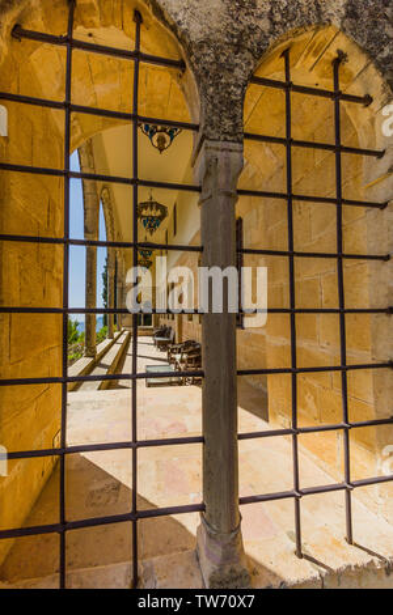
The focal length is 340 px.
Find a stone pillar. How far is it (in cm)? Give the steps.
Location: (219, 376)
Endpoints: (219, 144), (223, 584)
Size in pixels = sqrt((223 - 219)^2 + (584 - 144)^2) = 440 px
Actual size ≈ 131.4 cm
Distance from the camera = focal length * actual size / size in pixels = 340 * 131.4 / 440 = 101.5 cm
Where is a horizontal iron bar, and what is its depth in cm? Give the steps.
Location: (97, 49)
Endpoints: (12, 30), (185, 66)
Size in pixels = sqrt((185 - 12)^2 + (66 - 30)^2) = 177 px
Actual size ≈ 52.0 cm
Distance from the camera = focal length * actual size / size in pixels = 340 * 52.0 / 177 = 99.9 cm
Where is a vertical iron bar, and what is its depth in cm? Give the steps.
Location: (135, 262)
Endpoints: (135, 11), (135, 588)
Size in pixels = 588 - 11 = 577 px
Actual size ≈ 181.6 cm
Distance from the camera = focal length * actual size / size in pixels = 340 * 181.6 / 577 = 107.0 cm
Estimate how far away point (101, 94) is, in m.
1.54
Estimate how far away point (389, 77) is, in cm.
115.6
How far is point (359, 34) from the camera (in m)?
1.14
